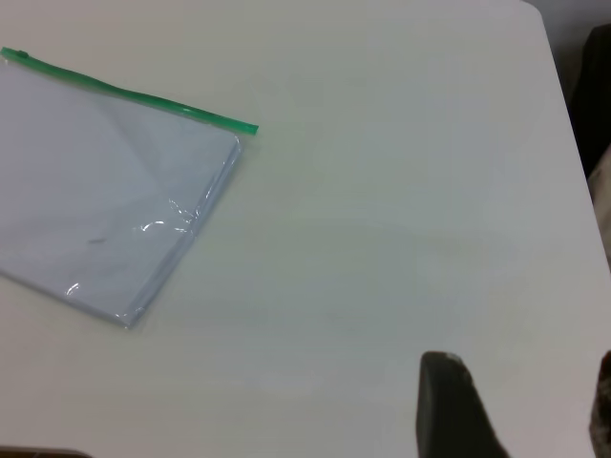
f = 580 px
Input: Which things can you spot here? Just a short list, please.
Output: clear pouch with green strip, white tabletop, black gripper fingers
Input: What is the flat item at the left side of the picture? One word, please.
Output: pouch
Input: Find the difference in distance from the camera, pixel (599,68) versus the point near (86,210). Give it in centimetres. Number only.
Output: 44.7
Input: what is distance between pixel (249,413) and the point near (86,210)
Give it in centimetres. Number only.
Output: 24.8
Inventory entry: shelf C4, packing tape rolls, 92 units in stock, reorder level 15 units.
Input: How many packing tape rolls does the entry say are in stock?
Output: 92 units
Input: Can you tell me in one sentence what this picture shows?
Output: A clear plastic pouch with a green strip along its edge lies on a plain white table, with dark gripper fingers poking in at the lower right.
